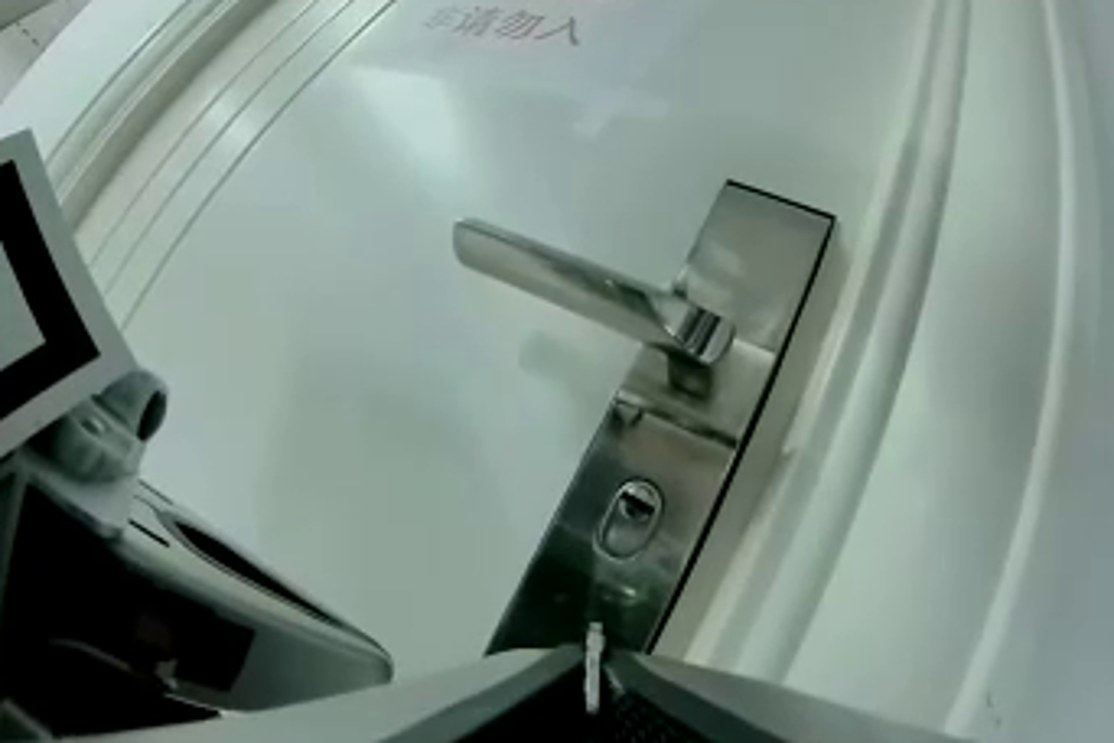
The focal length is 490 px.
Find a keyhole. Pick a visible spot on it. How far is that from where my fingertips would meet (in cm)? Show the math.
Where the fingertips would meet: pixel (587, 639), depth ~ 10.7 cm
Keyhole: pixel (627, 516), depth ~ 22.6 cm
Forward = object depth - fingertip depth = 22.6 - 10.7 = 11.9 cm
Right of the fingertips ~ 1.1 cm
Down from the fingertips ~ -0.3 cm
Straight-line distance = sqrt(forward**2 + right**2 + down**2) = sqrt(11.9**2 + 1.1**2 + (-0.3)**2) = 12.0 cm
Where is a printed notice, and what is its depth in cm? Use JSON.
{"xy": [542, 1], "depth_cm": 38.0}
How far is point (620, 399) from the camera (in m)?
0.246
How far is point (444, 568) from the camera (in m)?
0.239
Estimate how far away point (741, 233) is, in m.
0.274
